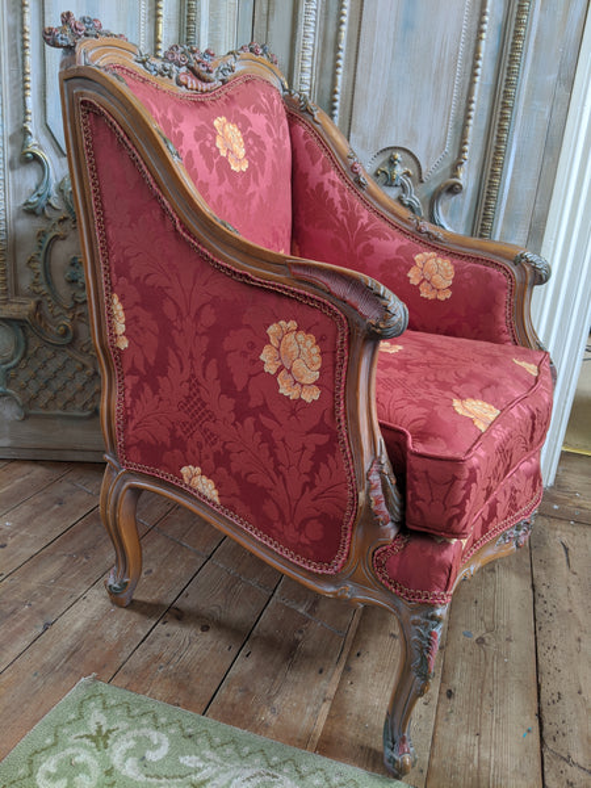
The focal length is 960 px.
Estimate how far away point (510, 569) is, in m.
1.997
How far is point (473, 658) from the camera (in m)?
1.708
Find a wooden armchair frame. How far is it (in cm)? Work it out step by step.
Pixel: (281, 273)
Edges: (87, 21), (413, 762)
Apparent size = √((413 − 87)² + (762 − 21)²) = 810 px
True size ≈ 121.8 cm
Distance = focal length × true size / apparent size = 960 × 121.8 / 810 = 144.4 cm
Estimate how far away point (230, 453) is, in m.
1.518
